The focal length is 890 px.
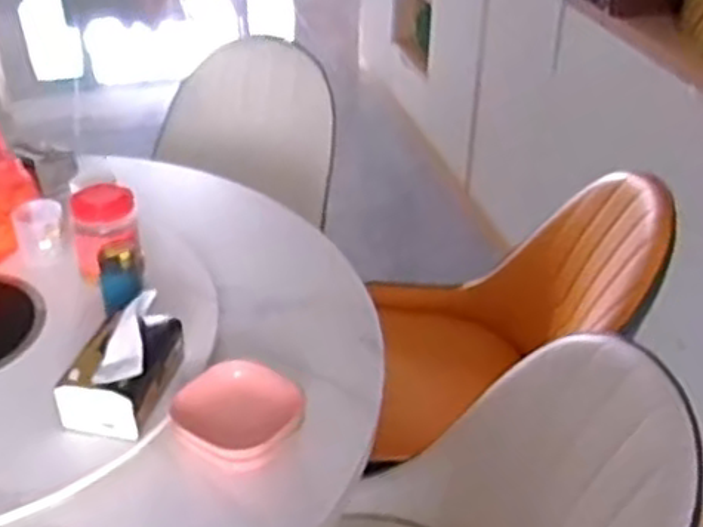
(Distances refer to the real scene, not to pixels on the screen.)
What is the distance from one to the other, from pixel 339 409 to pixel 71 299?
0.451 metres

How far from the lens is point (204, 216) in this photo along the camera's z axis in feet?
5.031

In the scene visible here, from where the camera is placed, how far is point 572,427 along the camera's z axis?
1.187 meters

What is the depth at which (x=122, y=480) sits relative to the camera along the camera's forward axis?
0.992 m

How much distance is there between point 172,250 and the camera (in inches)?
52.32

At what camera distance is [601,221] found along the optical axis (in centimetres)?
156.8

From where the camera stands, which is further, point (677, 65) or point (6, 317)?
point (677, 65)

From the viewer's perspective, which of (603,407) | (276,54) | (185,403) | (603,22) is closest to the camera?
(185,403)

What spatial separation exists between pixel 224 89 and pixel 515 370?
109.0 centimetres

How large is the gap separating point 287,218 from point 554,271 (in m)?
0.503

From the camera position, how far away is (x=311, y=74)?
1.988m

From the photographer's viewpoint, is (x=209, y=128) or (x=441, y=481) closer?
(x=441, y=481)

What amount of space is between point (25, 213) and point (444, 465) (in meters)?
0.753

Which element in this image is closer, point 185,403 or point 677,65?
point 185,403

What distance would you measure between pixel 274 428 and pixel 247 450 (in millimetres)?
54

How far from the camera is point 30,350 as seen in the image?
1.180m

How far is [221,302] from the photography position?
127.8cm

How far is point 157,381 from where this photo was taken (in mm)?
1058

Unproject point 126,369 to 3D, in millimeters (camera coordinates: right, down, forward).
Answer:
(-258, 121, 1007)

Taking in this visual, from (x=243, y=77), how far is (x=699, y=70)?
3.350ft

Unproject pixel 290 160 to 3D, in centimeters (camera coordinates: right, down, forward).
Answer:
(-14.1, -23.7, 205.8)

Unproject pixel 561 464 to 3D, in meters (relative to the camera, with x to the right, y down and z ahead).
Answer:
(0.281, 0.269, 1.197)

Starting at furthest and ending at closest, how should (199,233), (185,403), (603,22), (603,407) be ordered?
(603,22) → (199,233) → (603,407) → (185,403)
